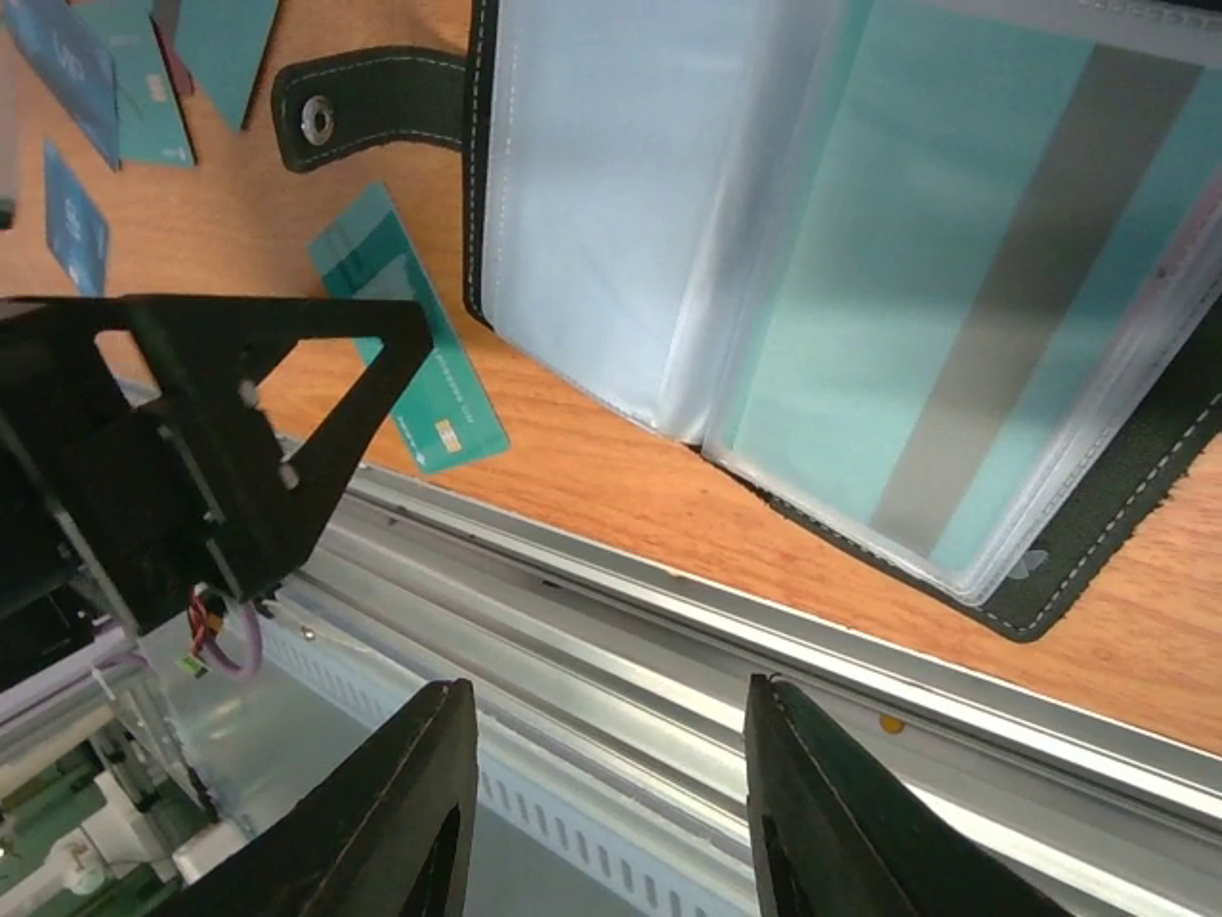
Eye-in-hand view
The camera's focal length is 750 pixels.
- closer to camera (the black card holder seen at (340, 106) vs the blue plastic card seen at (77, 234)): black card holder
